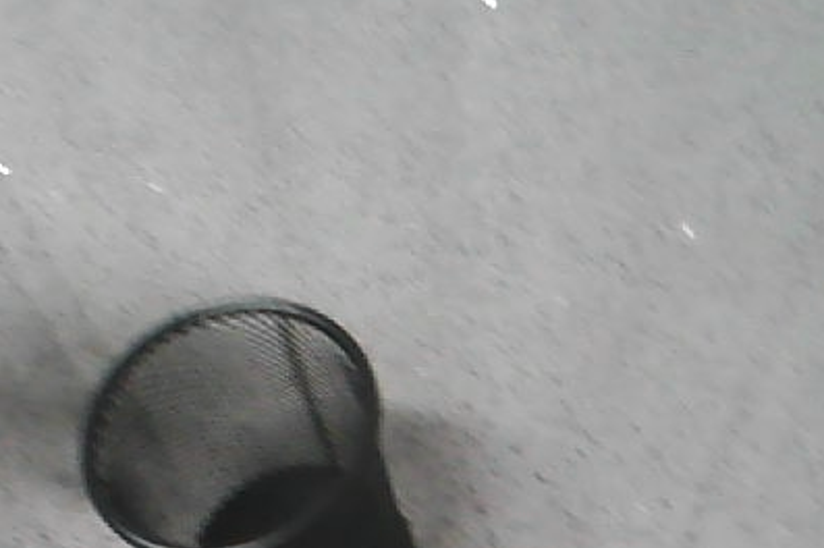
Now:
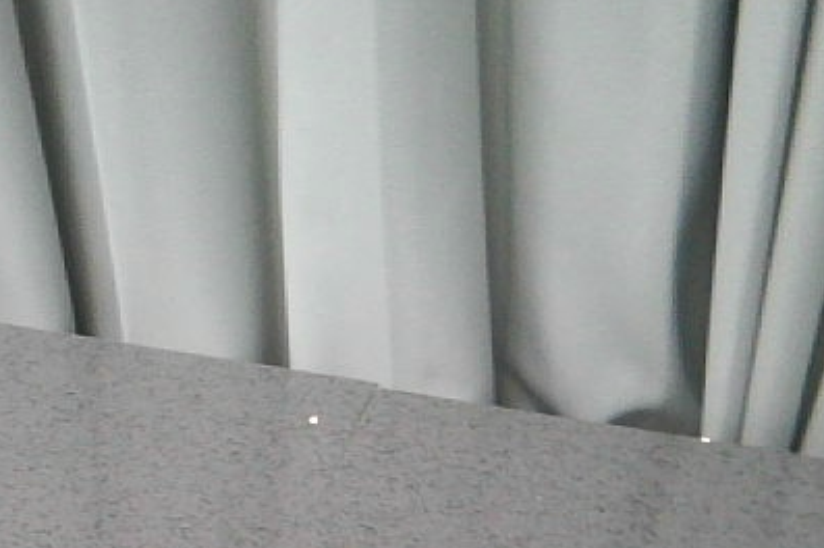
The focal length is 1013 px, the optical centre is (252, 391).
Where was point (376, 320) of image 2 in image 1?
out of view
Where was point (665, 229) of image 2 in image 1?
out of view
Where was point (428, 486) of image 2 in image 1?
[631, 56]
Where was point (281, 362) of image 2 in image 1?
out of view
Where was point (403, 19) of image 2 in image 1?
out of view
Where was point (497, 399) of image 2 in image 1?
out of view
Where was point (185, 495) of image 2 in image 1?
[355, 111]
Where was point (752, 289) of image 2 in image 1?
out of view
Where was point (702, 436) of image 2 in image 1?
out of view
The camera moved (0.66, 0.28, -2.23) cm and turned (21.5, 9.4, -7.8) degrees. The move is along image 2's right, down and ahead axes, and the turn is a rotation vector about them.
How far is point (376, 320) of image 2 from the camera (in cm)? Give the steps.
Same point in image 1: out of view, so can't triangulate
Depth by eye ≈ 59.1 cm
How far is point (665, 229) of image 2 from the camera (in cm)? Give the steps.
Same point in image 1: out of view, so can't triangulate
Depth by eye ≈ 53.6 cm
